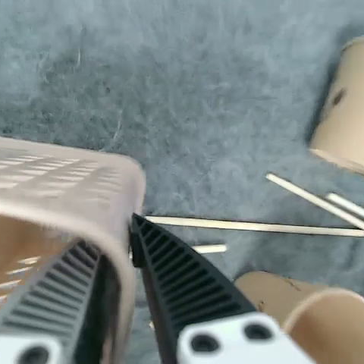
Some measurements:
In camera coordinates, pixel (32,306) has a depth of 8.5 centimeters.
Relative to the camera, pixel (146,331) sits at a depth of 26.7 centimeters.
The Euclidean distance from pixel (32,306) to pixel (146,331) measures 20.0 centimeters.
